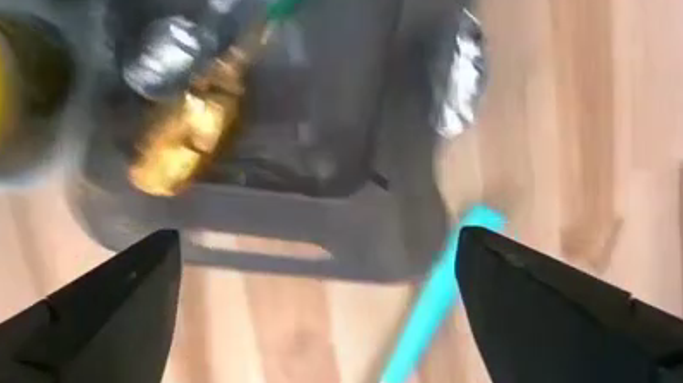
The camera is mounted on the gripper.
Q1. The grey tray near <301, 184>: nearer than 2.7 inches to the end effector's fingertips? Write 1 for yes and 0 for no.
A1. 0

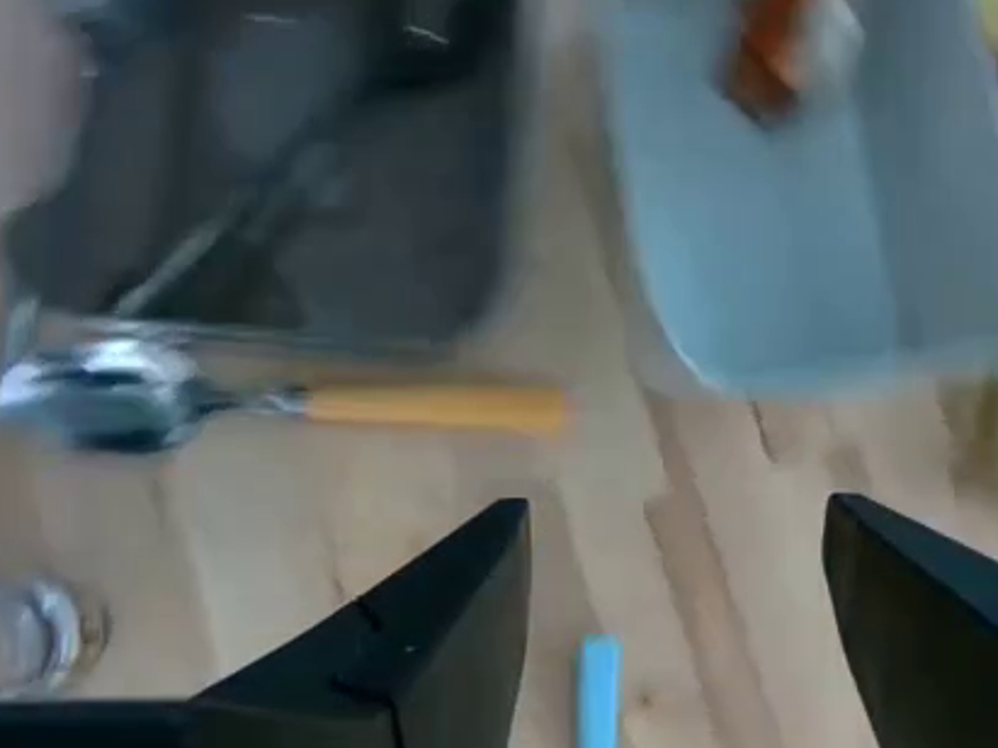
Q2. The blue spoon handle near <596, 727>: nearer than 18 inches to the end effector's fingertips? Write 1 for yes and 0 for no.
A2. 1

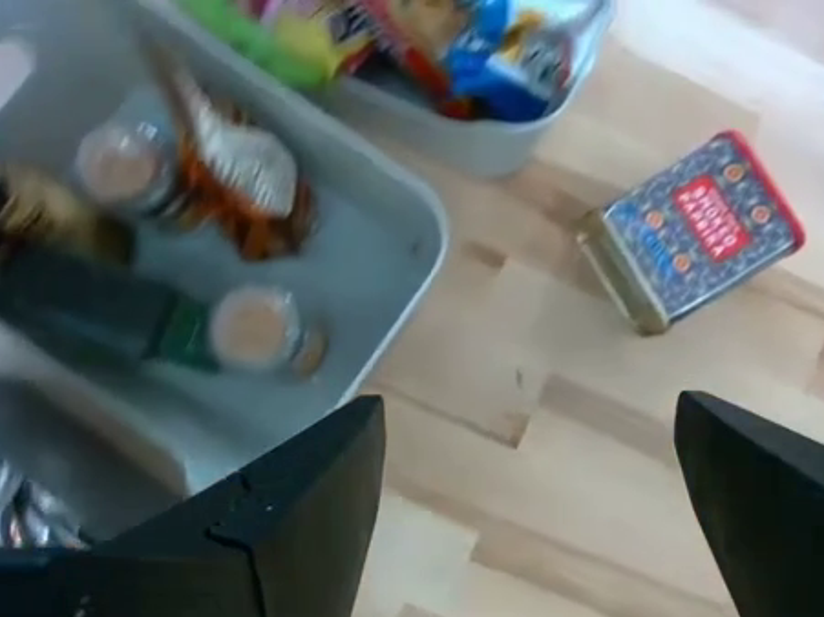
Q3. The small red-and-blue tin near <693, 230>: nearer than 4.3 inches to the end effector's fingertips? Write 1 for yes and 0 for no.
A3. 0

